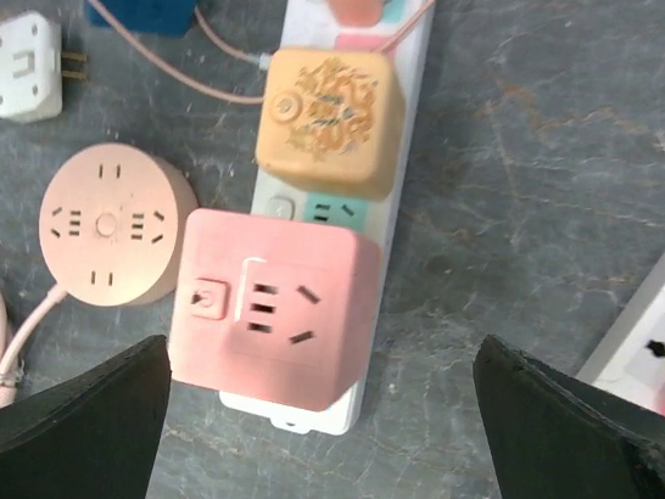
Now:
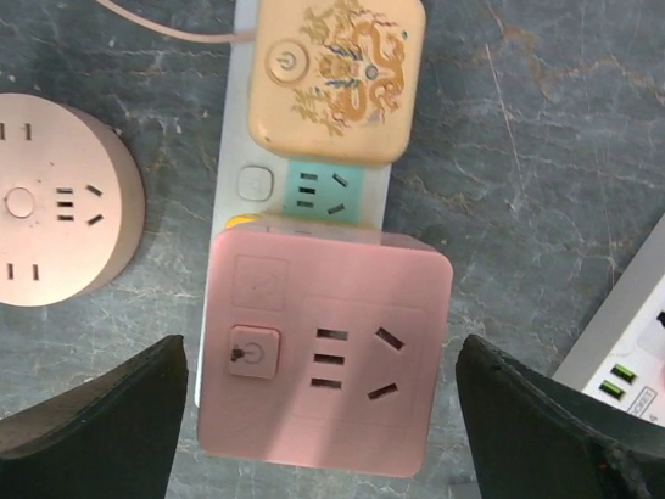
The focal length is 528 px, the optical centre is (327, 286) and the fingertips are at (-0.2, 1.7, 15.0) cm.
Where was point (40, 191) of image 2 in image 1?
[121, 216]
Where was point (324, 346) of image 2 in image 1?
[259, 298]
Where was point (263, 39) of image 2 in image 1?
[269, 92]
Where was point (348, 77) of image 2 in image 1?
[330, 117]
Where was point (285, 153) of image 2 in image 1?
[290, 180]
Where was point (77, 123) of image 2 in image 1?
[152, 165]
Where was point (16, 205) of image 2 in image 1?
[103, 226]
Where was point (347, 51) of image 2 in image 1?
[330, 98]
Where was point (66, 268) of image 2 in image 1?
[133, 276]
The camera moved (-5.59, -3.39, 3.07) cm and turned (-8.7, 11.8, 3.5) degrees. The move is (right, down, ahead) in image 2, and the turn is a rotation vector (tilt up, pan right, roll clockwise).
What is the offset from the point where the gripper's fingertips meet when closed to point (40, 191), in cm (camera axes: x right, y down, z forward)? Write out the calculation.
Match in image 1: (121, 216)
Lens distortion: small
Corrected for the turn = (121, 216) rotated by (8.7, -11.8, -3.5) degrees = (-35, 137)
Parallax in x = -35 − 40 = -75 px
Pixels from centre = -35 − 327 = -362 px
Depth = (focal length × move right − pixels from centre × move ahead) ÷ parallax = (528 × (-5.59) − (-362) × 3.07) ÷ (-75) = (-2951.52 − (-1111.34)) ÷ (-75) = -1840.18 ÷ (-75) = 24.5 cm
Right of the camera = (x − centre x) × depth ÷ focal length = (40 − 327) × 24.5 ÷ 528 = -13.3 cm
Down from the camera = (y − centre y) × depth ÷ focal length = (191 − 286) × 24.5 ÷ 528 = -4.4 cm
Offset = (right, down, depth) − fingertips = (-13.3, -4.4, 24.5) − (-0.2, 1.7, 15.0) = (-13.1, -6.1, 9.5) cm
Between the fingers? no
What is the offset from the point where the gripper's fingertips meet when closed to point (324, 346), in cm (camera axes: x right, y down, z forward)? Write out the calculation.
Match in image 1: (259, 298)
Lens distortion: small
Corrected for the turn = (259, 298) rotated by (8.7, -11.8, -3.5) degrees = (141, 224)
Parallax in x = 141 − 324 = -183 px
Pixels from centre = 141 − 327 = -186 px
Depth = (focal length × move right − pixels from centre × move ahead) ÷ parallax = (528 × (-5.59) − (-186) × 3.07) ÷ (-183) = (-2951.52 − (-571.02)) ÷ (-183) = -2380.5 ÷ (-183) = 13.0 cm
Right of the camera = (x − centre x) × depth ÷ focal length = (324 − 327) × 13.0 ÷ 528 = -0.1 cm
Down from the camera = (y − centre y) × depth ÷ focal length = (346 − 286) × 13.0 ÷ 528 = 1.5 cm
Offset = (right, down, depth) − fingertips = (-0.1, 1.5, 13.0) − (-0.2, 1.7, 15.0) = (0.1, -0.2, -2.0) cm
Between the fingers? maybe
